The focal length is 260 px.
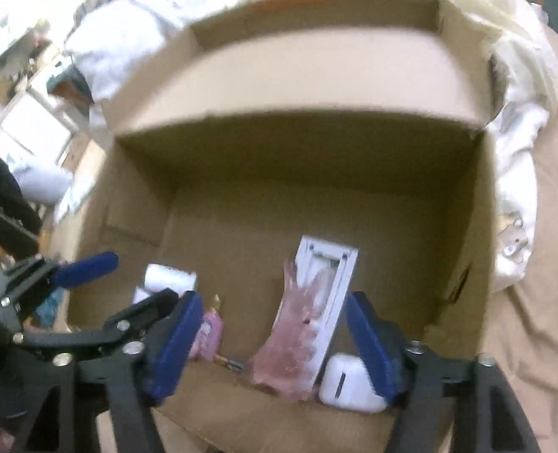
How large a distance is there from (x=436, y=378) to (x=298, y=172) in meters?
0.174

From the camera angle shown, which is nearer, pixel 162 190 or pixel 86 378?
pixel 86 378

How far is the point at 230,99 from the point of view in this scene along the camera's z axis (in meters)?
0.154

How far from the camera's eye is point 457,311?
108 millimetres

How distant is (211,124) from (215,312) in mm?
158

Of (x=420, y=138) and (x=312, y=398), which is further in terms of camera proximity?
(x=312, y=398)

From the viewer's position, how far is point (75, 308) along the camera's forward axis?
17.5 cm

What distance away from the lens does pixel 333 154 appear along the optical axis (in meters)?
0.161

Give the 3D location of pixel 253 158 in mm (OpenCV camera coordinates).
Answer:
(-20, -52, 196)

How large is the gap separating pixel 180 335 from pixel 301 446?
101 mm

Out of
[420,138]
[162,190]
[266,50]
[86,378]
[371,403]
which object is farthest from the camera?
[162,190]

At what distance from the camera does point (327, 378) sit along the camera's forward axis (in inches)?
6.41

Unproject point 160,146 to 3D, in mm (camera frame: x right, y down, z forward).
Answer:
(-102, -69, 202)

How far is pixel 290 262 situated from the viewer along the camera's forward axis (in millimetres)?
212

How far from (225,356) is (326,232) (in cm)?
14.0

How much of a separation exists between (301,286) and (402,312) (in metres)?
0.079

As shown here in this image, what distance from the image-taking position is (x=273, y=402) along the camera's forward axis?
158mm

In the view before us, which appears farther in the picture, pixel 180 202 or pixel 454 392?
pixel 180 202

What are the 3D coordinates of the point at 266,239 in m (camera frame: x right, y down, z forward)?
(-0.011, 0.012, 0.229)

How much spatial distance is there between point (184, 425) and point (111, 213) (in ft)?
0.627

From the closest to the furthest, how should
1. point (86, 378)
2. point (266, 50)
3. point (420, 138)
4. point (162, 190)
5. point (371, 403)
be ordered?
point (86, 378) < point (420, 138) < point (371, 403) < point (266, 50) < point (162, 190)

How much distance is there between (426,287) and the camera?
0.168 metres

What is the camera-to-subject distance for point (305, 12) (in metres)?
0.204
